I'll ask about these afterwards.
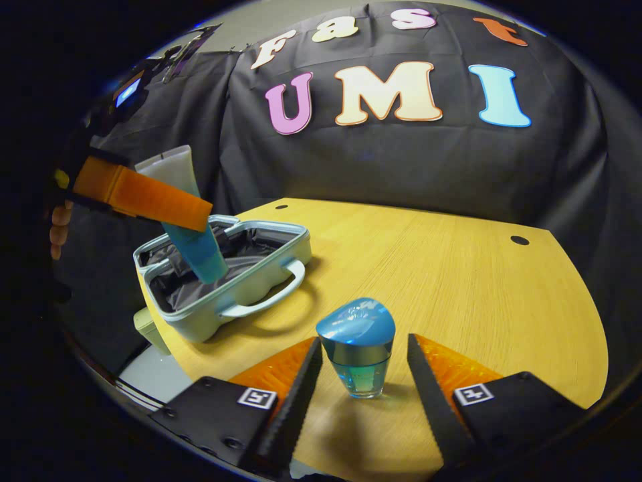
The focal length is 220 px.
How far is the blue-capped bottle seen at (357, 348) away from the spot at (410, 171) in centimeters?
Somewhere around 68.8 cm.
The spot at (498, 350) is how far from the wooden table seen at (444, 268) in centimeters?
About 21.6 cm, straight-line.
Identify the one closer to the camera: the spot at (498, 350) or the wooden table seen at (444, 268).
The spot at (498, 350) is the nearer one.
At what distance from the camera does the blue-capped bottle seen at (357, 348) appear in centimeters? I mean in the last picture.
Close to 10.1 cm.
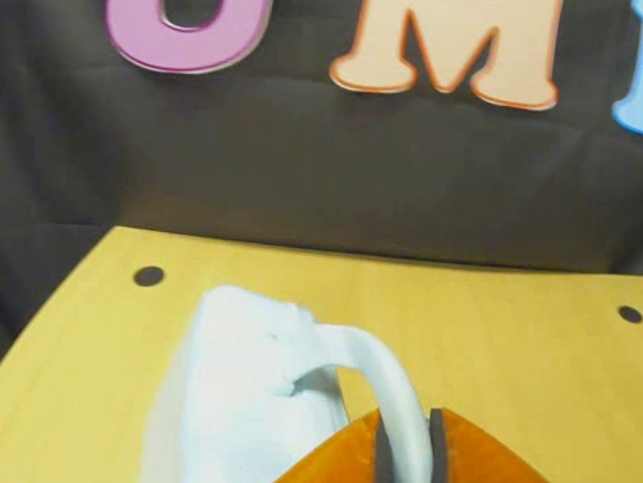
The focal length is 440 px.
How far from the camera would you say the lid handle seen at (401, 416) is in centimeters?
I'd say 12.1 cm.
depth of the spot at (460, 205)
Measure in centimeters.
It's roughly 63.9 cm from the lens.
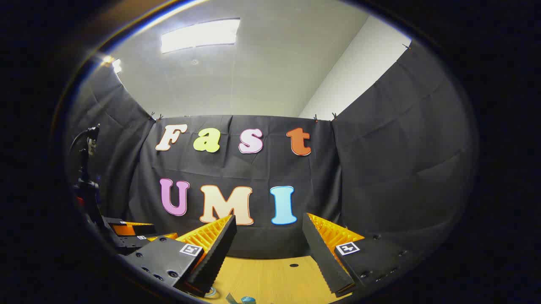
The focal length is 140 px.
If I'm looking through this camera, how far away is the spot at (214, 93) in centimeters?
228.3 cm, roughly.
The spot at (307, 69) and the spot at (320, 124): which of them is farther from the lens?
The spot at (307, 69), it's more distant.
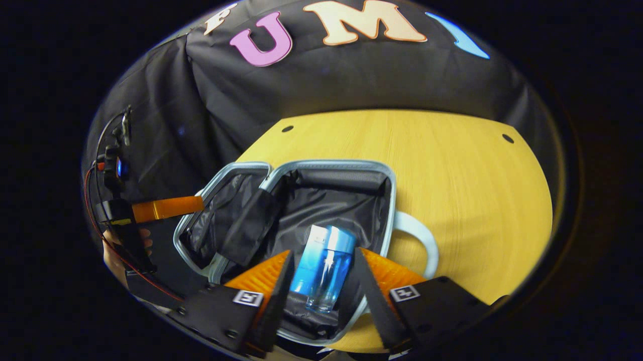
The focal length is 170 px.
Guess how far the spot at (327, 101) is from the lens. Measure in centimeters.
57.2 cm, roughly.
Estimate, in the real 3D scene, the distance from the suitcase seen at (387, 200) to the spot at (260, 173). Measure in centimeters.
Roughly 27.7 cm.
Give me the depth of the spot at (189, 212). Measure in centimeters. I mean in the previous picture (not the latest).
Roughly 73.2 cm from the viewpoint.
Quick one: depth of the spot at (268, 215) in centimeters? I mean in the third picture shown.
That's 80.6 cm.
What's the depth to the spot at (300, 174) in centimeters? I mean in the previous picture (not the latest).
Maybe 97.5 cm.
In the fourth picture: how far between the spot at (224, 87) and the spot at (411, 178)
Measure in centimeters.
That's roughly 92.6 cm.
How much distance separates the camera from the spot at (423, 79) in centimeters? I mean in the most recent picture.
35.3 cm.
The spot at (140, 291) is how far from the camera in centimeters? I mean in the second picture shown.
That's 60.7 cm.
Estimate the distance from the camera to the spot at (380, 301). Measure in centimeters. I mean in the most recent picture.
6.0 cm or so.
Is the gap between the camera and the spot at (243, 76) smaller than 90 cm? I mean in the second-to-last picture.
nope
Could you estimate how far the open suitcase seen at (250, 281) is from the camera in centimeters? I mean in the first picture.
Depth: 31.6 cm.
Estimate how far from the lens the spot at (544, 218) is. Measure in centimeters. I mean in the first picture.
41.5 cm.
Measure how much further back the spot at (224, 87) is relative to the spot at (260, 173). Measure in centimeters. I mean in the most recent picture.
That's about 21.6 cm.
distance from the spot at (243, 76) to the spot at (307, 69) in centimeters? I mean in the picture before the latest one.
Around 111.6 cm, point to point.
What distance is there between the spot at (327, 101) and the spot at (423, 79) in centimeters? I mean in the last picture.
roughly 40.0 cm
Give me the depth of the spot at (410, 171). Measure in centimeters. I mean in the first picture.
Looks like 63.8 cm.
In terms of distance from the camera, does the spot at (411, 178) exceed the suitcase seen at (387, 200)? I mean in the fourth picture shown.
yep
